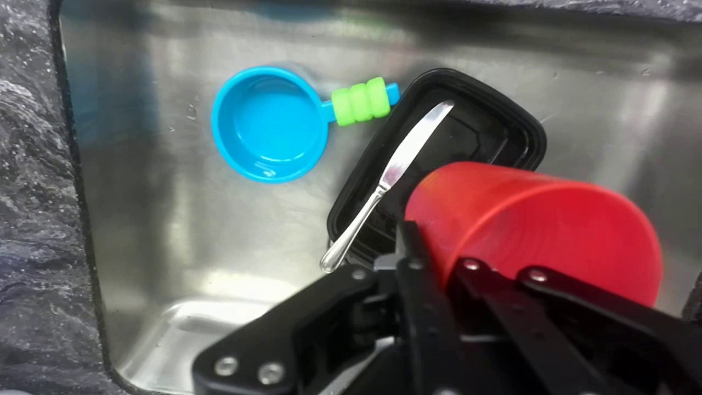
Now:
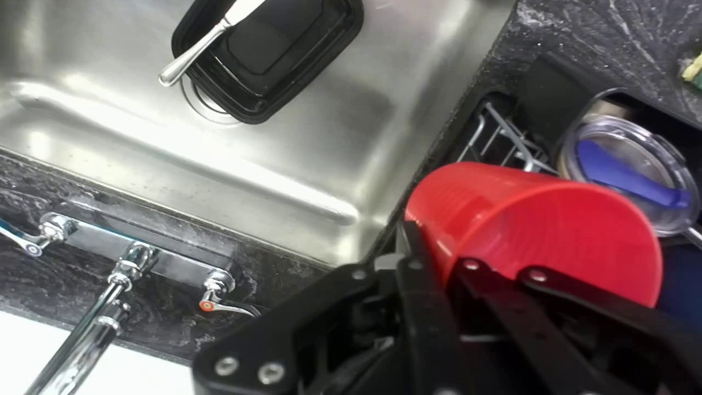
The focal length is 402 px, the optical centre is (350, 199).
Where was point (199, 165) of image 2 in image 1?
hidden
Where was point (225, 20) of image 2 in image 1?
[380, 186]
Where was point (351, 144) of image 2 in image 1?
hidden
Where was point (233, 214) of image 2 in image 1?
out of view
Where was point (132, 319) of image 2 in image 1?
out of view
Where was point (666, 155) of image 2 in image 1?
out of view
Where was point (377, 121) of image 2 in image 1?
hidden
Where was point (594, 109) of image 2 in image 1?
out of view
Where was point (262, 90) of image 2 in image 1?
hidden
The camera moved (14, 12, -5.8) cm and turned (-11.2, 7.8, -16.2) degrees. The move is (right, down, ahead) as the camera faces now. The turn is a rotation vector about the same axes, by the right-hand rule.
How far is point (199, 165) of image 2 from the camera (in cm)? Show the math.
Same point in image 1: hidden, so can't triangulate
Depth ~ 59.9 cm
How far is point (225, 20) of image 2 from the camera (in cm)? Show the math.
Same point in image 1: (380, 186)
Lens distortion: small
Without the rotation = (380, 186) rotated by (11.2, -7.8, 16.2) degrees = (340, 108)
Parallax in x = 340 - 225 = 115 px
Pixels from centre = 340 - 350 = -10 px
Depth = (focal length * move right - pixels from centre * move ahead) / parallax = (402 * 14 - (-10) * (-5.8)) / 115 = (5628 - 58) / 115 = 5570 / 115 = 48.4 cm
